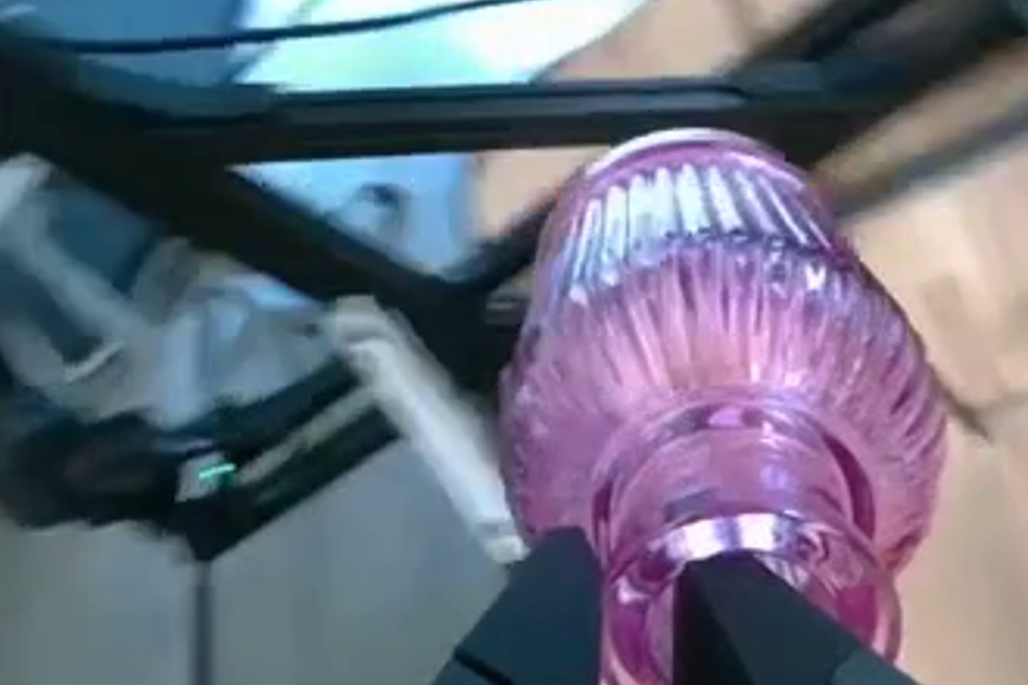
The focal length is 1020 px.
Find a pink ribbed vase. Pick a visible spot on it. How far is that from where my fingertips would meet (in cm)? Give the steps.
Where the fingertips would meet: pixel (628, 573), depth ≈ 10.9 cm
Pink ribbed vase: pixel (721, 393), depth ≈ 11.9 cm
Forward = object depth - fingertip depth = 11.9 - 10.9 = 1.0 cm
Right of the fingertips ≈ 1.2 cm
Down from the fingertips ≈ -1.9 cm
Distance = sqrt(forward^2 + right^2 + down^2) = sqrt(1.0^2 + 1.2^2 + (-1.9)^2) = 2.5 cm
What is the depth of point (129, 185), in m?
0.41
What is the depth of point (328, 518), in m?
2.00
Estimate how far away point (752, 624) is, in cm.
7.9
